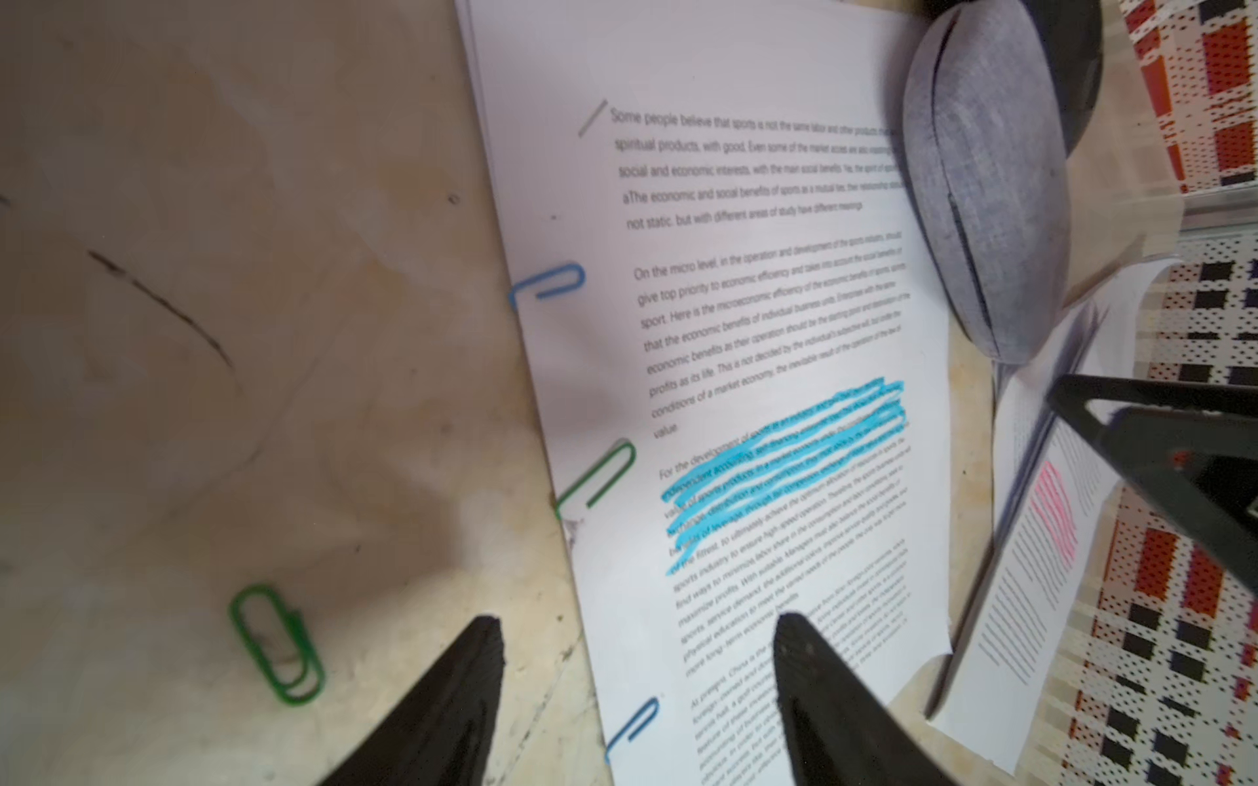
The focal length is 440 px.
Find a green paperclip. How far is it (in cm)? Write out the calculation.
Location: (290, 617)
Edges: (248, 586), (311, 700)
Apparent size = √((311 - 248)² + (700 - 586)²) = 130 px
True size ≈ 2.8 cm
Distance = focal length · true size / apparent size = 440 · 2.8 / 130 = 9.5 cm
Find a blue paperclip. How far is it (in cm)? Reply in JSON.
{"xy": [557, 271], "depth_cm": 11.4}
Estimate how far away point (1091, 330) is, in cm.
32.6
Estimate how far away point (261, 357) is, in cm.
8.5
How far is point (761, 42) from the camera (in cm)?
13.9
